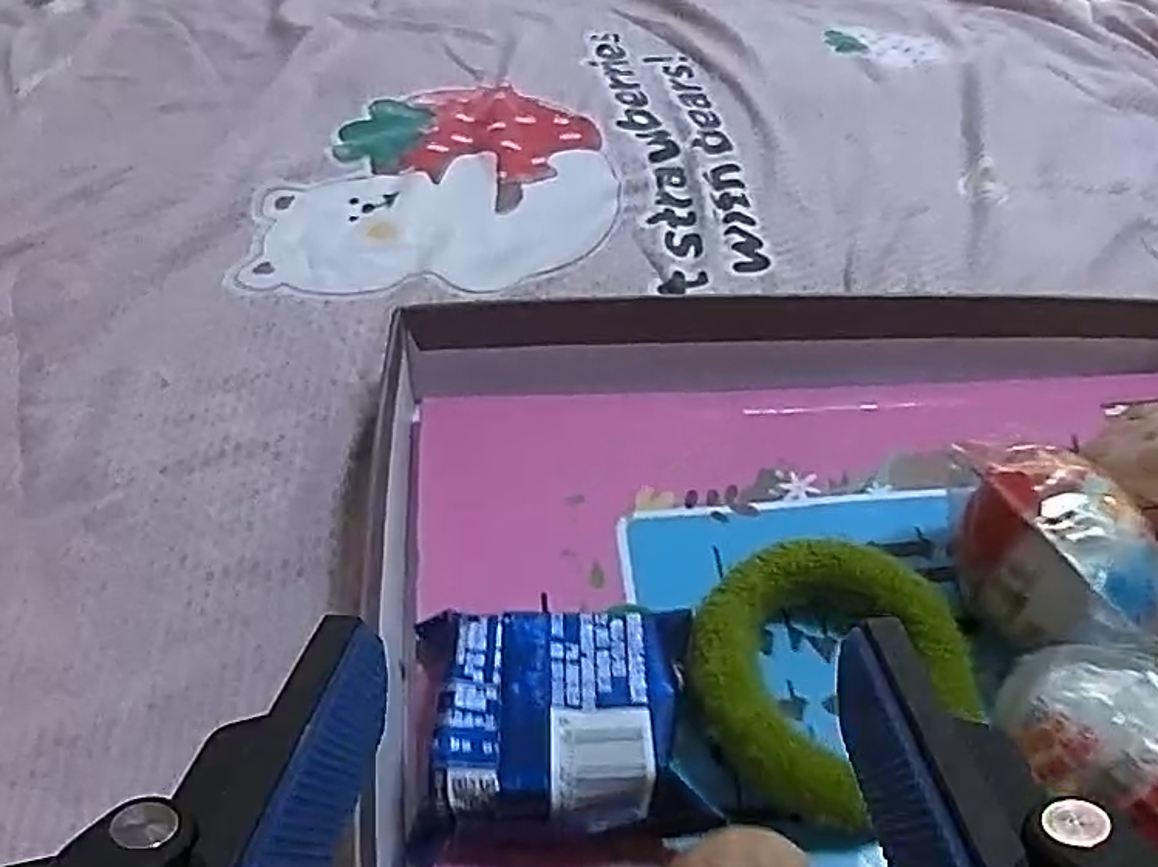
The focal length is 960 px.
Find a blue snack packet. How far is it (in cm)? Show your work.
Pixel: (554, 720)
Edge pixels: (428, 739), (676, 710)
Span in the image = √((676 − 428)² + (739 − 710)²) = 250 px
Real span ≈ 5.4 cm
Depth = focal length × real span / span in the image = 960 × 5.4 / 250 = 20.7 cm
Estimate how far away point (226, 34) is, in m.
0.481
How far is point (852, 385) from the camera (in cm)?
31.7
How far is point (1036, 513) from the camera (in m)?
0.224
